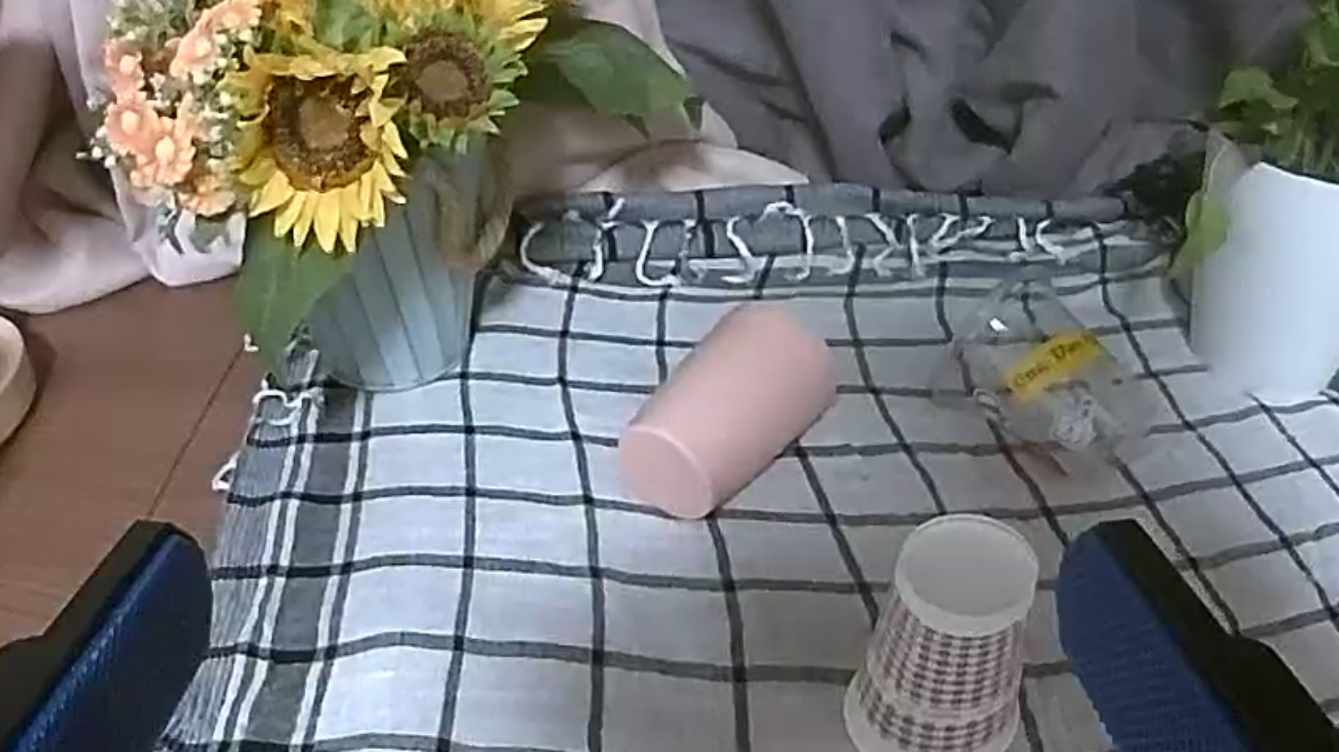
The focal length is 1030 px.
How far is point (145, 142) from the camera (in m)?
0.431
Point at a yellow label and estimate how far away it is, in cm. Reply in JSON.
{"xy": [1066, 354], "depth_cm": 50.2}
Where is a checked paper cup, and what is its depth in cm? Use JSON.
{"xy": [937, 684], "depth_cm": 33.8}
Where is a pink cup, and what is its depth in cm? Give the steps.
Pixel: (751, 391)
Opposite edges: (648, 502), (806, 328)
Span in pixels = √((806 - 648)² + (502 - 328)²) = 235 px
Actual span ≈ 12.2 cm
Distance = focal length × actual span / span in pixels = 1030 × 12.2 / 235 = 53.5 cm
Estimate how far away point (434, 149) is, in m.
0.521
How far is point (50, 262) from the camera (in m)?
0.716
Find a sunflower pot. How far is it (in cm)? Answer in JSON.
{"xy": [391, 322], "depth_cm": 58.1}
